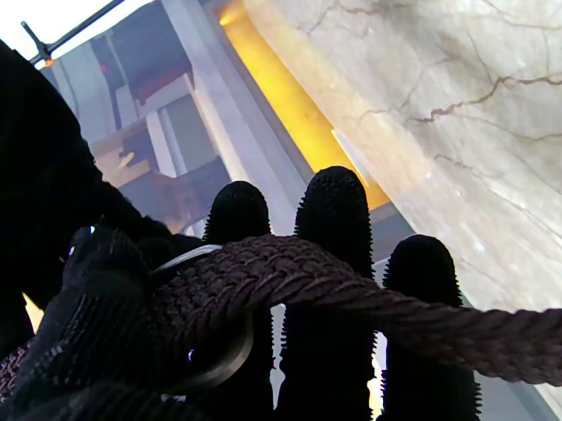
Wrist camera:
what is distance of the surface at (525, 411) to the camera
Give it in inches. Roughly 15.1 inches
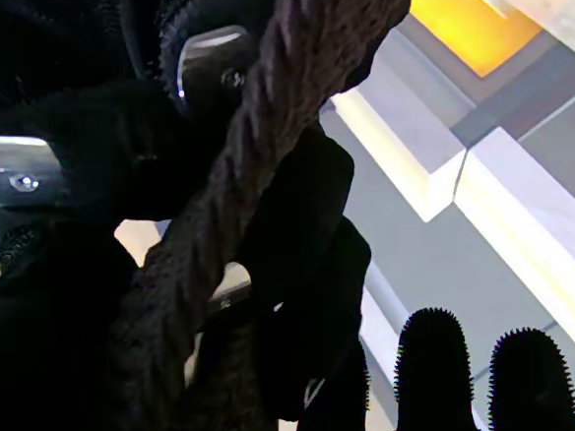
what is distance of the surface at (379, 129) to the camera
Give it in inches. Roughly 20.9 inches
